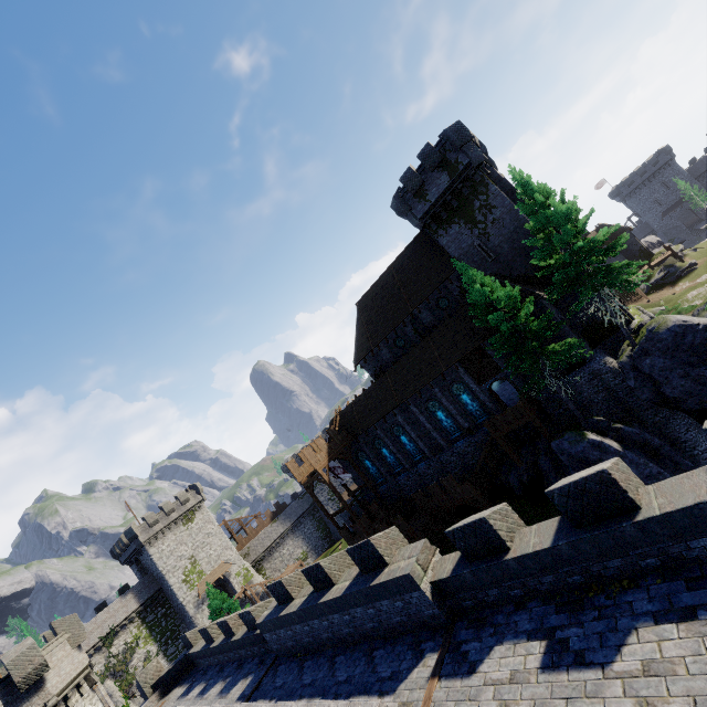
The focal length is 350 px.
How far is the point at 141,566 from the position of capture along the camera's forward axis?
52844 mm

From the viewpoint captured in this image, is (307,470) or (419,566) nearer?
(419,566)

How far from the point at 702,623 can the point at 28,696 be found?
31.1 metres

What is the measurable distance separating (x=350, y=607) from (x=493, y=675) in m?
5.35

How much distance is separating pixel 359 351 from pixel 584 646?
32.6 meters

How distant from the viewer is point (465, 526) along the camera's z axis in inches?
354

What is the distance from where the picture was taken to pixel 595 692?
5.76 meters

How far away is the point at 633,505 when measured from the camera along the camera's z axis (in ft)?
22.5

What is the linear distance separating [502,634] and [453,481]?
70.4ft

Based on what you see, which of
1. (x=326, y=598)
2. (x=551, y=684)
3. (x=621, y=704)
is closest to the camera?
(x=621, y=704)

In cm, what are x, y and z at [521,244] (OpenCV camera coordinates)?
(1317, -850, 2762)

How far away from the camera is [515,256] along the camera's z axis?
28.1 m

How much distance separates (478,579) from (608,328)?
24.7 metres

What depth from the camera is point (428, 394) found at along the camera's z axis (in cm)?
3225

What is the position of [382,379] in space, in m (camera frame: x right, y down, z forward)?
(2.98, 2.64, 35.94)

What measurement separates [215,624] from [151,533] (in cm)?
3755

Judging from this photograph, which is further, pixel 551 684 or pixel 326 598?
pixel 326 598

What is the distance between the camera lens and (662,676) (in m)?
5.34

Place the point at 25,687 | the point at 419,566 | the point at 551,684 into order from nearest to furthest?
the point at 551,684
the point at 419,566
the point at 25,687

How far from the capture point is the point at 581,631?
680 cm

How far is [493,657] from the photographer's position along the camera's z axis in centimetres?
767

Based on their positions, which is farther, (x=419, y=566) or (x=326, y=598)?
(x=326, y=598)

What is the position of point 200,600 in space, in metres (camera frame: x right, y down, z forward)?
(-21.37, 34.49, 49.38)
